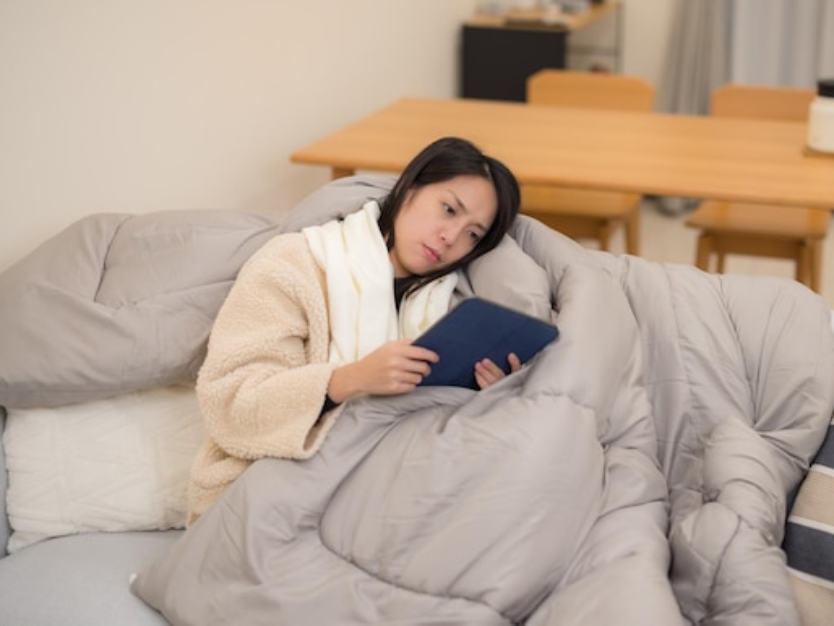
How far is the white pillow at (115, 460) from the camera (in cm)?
193.5
